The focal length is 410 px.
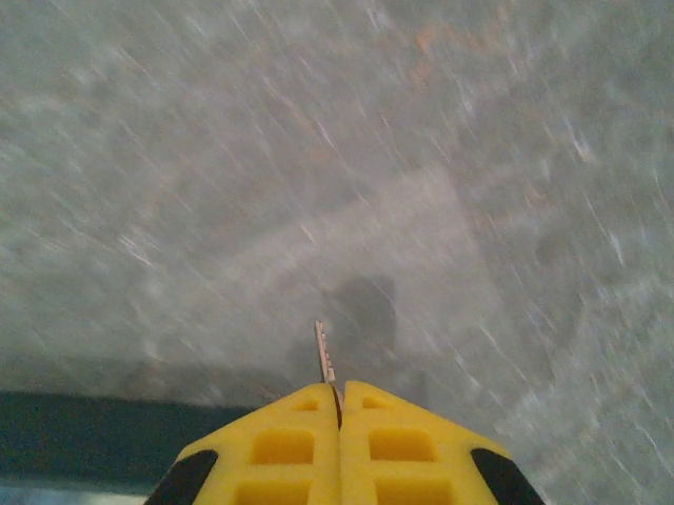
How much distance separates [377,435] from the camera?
72 mm

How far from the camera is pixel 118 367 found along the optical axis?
164 mm

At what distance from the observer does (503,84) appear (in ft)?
0.570

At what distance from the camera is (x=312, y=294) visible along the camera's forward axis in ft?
0.542

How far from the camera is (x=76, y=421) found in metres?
0.162

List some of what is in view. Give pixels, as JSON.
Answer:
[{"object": "key", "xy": [324, 358]}]

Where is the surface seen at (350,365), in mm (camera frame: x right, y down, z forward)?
(3, 46, 161)

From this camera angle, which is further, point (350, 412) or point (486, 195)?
point (486, 195)

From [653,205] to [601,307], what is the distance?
0.047 m

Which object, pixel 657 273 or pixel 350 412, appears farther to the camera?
pixel 657 273

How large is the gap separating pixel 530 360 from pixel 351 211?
9.1 cm

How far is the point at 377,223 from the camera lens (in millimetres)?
168

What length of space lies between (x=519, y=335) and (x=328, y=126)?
0.115 m

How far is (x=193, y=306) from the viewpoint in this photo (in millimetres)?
166

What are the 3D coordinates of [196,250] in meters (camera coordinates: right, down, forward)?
(-0.060, 0.001, 0.170)

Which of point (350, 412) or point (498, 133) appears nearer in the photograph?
point (350, 412)

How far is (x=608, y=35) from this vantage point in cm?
17.5

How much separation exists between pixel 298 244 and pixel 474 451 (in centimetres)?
11.6
